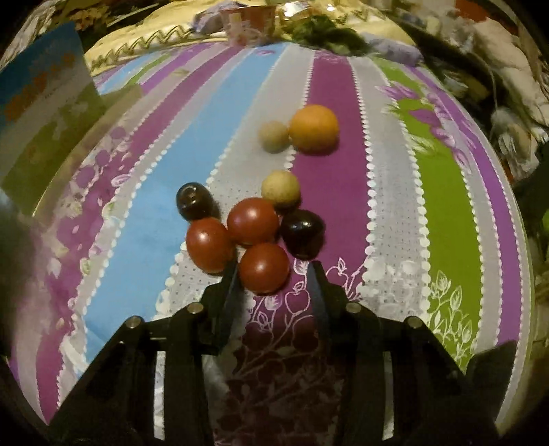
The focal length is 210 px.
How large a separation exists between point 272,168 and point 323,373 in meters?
0.14

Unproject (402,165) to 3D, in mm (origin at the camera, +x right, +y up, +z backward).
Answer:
(113, 45, -152)

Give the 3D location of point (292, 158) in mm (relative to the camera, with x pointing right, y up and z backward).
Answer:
(17, 48, -166)

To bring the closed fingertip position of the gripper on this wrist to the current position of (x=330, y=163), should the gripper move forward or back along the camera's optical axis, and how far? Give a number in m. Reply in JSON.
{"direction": "forward", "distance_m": 0.031}

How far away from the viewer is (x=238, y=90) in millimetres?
227

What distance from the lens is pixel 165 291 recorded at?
0.385ft

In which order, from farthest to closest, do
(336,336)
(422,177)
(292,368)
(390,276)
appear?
1. (422,177)
2. (390,276)
3. (292,368)
4. (336,336)

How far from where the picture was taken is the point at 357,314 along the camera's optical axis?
0.235ft

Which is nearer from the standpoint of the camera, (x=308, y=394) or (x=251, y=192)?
(x=308, y=394)

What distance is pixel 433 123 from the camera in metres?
0.18

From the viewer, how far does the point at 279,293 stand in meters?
0.11

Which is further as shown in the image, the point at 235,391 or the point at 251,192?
the point at 251,192

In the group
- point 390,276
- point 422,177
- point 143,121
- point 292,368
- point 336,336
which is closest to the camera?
point 336,336

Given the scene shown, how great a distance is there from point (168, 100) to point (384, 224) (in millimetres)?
291

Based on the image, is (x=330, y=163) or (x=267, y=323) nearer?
(x=267, y=323)

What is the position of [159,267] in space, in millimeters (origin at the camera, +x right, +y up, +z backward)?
(-75, -34, -125)

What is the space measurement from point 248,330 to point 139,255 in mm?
93

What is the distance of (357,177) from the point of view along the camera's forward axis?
151mm

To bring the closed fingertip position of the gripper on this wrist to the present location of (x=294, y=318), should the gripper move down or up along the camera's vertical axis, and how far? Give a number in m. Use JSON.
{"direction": "down", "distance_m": 0.019}

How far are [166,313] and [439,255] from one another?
188 mm

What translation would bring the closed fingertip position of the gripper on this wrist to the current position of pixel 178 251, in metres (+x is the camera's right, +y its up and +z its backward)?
(-0.063, 0.014, -0.001)

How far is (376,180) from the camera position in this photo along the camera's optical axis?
0.15 meters

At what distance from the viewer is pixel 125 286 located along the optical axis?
11.7cm

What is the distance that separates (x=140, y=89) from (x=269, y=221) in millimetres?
314

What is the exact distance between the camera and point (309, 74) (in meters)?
0.24

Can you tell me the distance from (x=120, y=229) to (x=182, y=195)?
70 millimetres

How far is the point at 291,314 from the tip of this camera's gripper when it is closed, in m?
0.03
